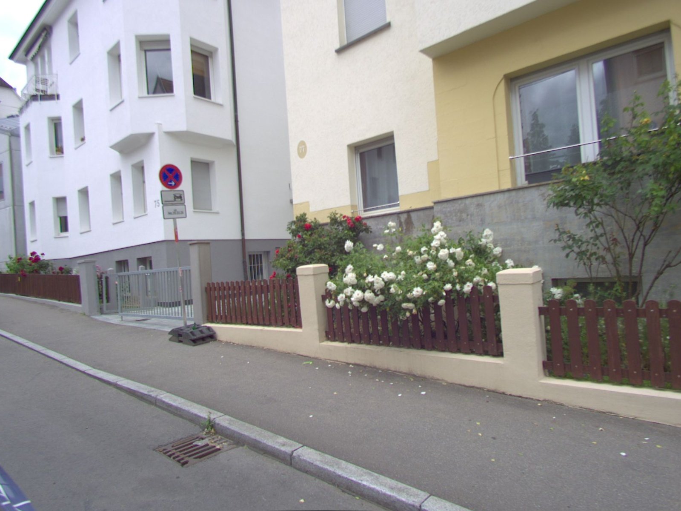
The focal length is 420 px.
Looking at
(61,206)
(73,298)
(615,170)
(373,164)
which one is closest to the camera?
(615,170)

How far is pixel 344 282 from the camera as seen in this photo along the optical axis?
4886 millimetres

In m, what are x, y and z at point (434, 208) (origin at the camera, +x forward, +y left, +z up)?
(7.06, -1.55, 0.75)

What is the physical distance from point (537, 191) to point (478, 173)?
2.84ft

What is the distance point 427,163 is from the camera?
7.19 m

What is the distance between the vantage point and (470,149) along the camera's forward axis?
246 inches

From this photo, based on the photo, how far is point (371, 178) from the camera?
8600mm

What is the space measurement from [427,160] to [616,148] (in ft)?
9.54

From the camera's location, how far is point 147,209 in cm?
1291

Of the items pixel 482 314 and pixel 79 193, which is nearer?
pixel 482 314

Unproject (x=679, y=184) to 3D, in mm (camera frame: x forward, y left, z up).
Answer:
(4484, -3467, 705)

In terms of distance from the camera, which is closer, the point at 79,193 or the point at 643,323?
the point at 643,323

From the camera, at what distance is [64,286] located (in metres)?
12.0

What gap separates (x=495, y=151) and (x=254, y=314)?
4.56 metres

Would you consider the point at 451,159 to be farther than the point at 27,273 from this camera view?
No

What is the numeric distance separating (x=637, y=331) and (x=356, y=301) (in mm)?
2763

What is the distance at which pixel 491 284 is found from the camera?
4174mm

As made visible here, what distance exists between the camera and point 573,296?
3725mm

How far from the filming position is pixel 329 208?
8659 mm

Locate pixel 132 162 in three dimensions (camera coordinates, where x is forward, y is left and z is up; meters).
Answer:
(12.75, 6.38, 2.77)

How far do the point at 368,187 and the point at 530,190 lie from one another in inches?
140

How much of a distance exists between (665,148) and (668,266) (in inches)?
45.6

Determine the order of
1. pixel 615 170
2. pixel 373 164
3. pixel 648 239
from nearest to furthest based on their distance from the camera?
pixel 615 170 → pixel 648 239 → pixel 373 164
